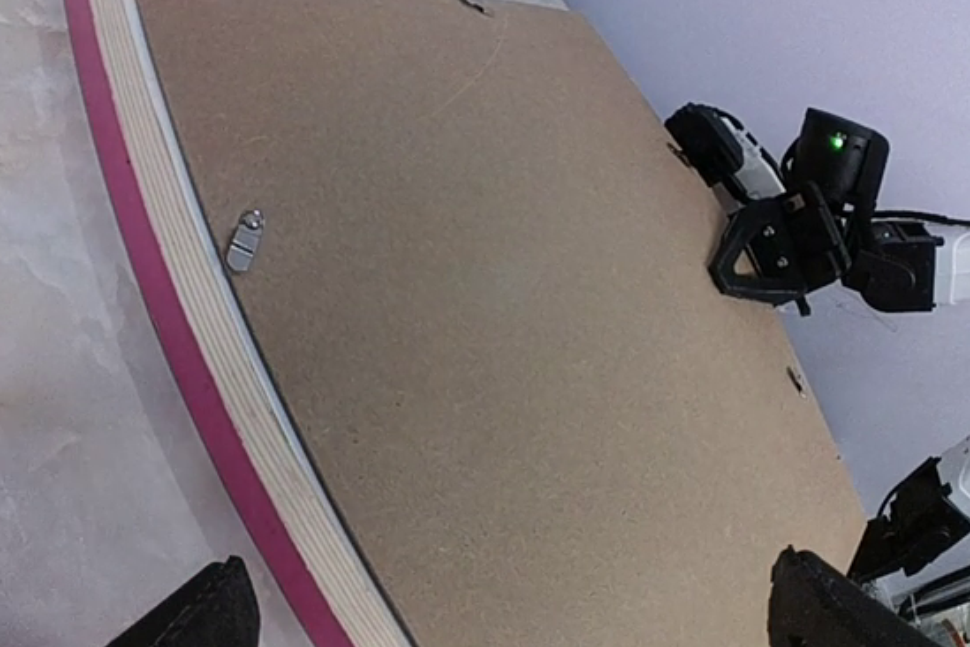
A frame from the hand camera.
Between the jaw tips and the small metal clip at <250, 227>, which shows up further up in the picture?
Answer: The small metal clip at <250, 227>.
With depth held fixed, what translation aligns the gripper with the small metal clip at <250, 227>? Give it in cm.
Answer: 7.7 cm to the left, then 2.6 cm up.
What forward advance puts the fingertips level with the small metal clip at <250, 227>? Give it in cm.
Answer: ~10.6 cm.
